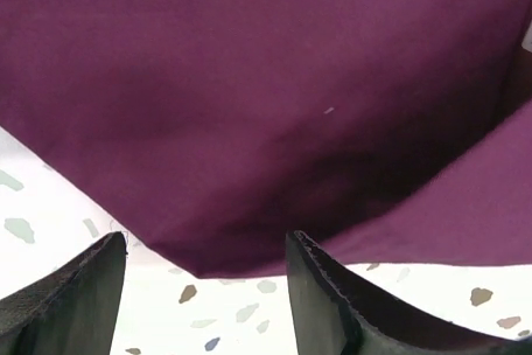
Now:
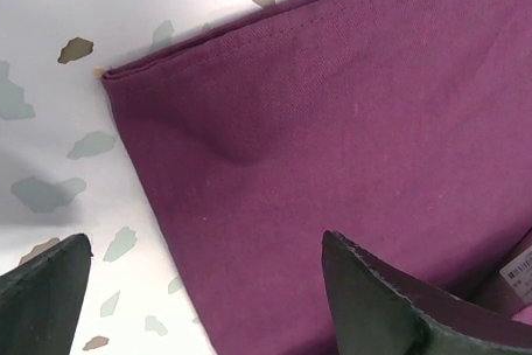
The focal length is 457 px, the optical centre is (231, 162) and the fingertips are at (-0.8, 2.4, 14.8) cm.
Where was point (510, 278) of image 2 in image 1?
out of view
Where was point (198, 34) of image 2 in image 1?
out of view
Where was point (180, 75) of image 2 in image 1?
out of view
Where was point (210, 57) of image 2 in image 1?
out of view
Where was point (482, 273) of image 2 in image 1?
[501, 62]
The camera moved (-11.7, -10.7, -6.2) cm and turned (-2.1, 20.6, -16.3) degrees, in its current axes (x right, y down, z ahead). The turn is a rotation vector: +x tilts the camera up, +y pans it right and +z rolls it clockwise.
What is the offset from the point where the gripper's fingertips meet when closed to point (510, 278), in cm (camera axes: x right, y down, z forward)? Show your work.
Match in image 1: out of view, so can't triangulate
Depth ≈ 30.0 cm
Right of the camera ≈ 18.6 cm
Down from the camera ≈ 7.7 cm
From the fingertips = (right, down, depth) - fingertips = (18.6, 7.7, 30.0) - (-0.8, 2.4, 14.8) = (19.4, 5.3, 15.2) cm
If I closed now, would that point be between the fingertips? no
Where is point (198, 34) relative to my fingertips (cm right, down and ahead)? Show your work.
Match in image 1: out of view, so can't triangulate
Depth ≈ 13.7 cm
Right of the camera = (x - centre x) × depth / focal length = (198 - 231) × 13.7 / 457 = -1.0 cm
Down from the camera = (y - centre y) × depth / focal length = (34 - 162) × 13.7 / 457 = -3.8 cm
From the fingertips = (right, down, depth) - fingertips = (-1.0, -3.8, 13.7) - (-0.8, 2.4, 14.8) = (-0.2, -6.2, -1.1) cm
If I closed now, would that point be between the fingertips? no
